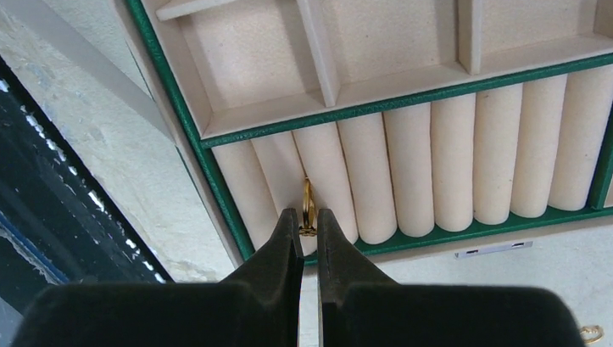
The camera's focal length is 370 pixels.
pixel column 470, row 55 z-depth = 5 inches
depth to pixel column 312, row 168 = 5 inches
front-most of pixel column 135, row 230, pixel column 181, row 126 = Pixel column 181, row 126
pixel column 386, row 137 depth (from camera) = 5 inches
